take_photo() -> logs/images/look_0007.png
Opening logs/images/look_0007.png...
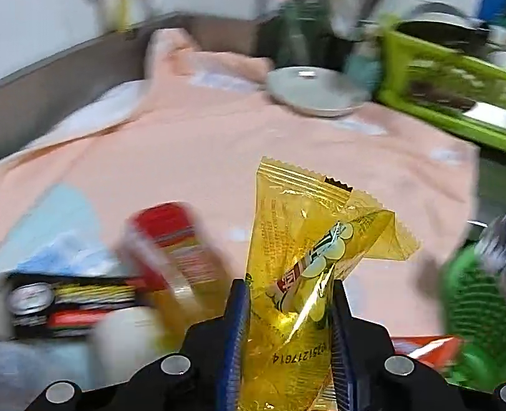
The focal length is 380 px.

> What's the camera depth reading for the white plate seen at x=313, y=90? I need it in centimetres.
approx. 69.3cm
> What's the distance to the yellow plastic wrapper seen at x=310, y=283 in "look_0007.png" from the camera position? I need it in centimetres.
approx. 12.0cm
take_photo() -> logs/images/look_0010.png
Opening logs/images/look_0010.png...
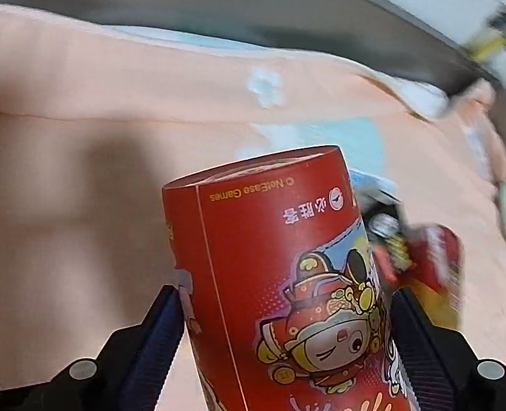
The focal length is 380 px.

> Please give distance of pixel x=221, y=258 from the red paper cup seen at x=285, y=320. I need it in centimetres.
approx. 2.3cm
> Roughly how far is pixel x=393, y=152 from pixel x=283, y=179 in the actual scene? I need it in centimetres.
approx. 42.6cm
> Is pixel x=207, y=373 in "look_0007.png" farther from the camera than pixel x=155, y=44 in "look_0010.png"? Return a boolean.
false
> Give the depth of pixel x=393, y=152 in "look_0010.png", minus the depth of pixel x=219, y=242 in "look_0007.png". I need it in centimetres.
10.1cm
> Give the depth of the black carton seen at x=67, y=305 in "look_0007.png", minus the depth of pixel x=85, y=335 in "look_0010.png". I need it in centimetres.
3.3cm
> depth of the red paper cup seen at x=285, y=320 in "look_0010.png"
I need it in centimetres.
approx. 9.4cm
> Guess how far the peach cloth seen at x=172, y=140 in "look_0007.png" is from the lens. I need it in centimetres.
approx. 51.7cm
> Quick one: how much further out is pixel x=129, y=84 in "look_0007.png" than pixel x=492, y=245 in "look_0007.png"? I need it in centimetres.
approx. 29.5cm
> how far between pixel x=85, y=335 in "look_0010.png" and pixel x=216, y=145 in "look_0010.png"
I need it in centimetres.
approx. 17.6cm
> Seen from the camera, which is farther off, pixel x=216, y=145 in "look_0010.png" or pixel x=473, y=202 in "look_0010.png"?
pixel x=473, y=202 in "look_0010.png"
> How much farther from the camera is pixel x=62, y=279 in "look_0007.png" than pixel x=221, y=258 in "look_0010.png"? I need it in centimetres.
13.6cm
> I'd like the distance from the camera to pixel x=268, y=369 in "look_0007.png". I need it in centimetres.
approx. 11.2cm
